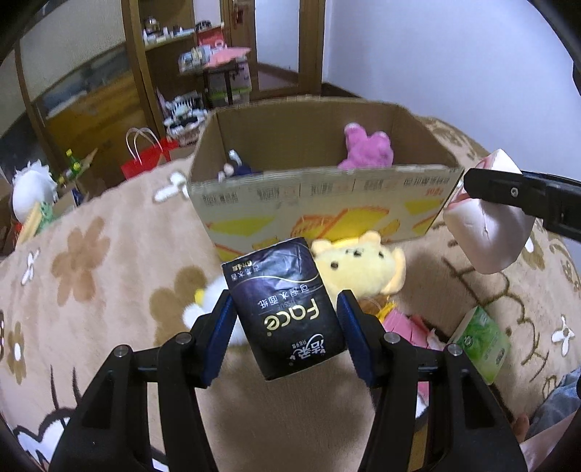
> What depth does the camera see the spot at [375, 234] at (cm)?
Around 21.9 centimeters.
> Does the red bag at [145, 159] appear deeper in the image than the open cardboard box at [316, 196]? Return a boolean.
true
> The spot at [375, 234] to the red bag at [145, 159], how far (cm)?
About 79.7 centimeters, straight-line.
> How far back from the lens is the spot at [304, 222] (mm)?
Approximately 205 millimeters.
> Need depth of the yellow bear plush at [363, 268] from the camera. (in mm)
Around 190 millimeters.
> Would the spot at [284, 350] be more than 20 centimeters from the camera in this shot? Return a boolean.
false
